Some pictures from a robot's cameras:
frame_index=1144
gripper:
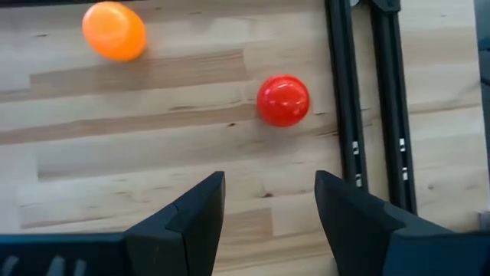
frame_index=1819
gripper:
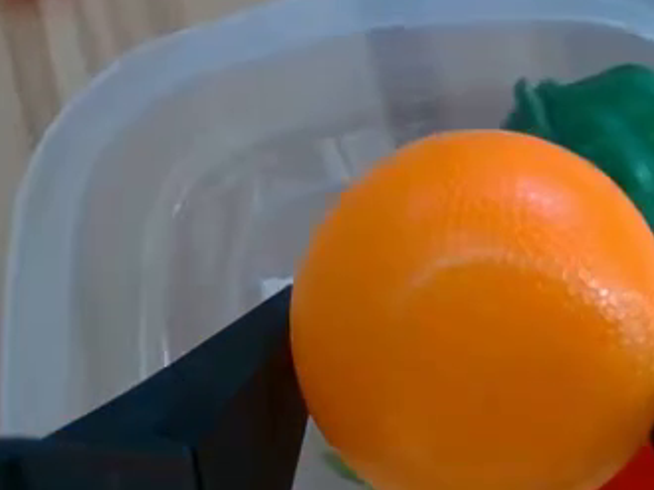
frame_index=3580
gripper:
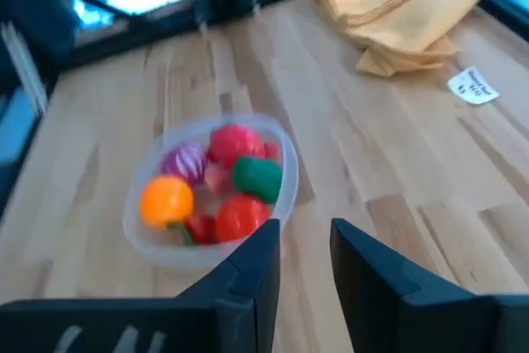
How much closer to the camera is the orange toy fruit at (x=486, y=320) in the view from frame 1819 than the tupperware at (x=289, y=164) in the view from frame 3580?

268 mm

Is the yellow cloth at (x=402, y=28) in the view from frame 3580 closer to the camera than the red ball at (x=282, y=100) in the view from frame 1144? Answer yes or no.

no

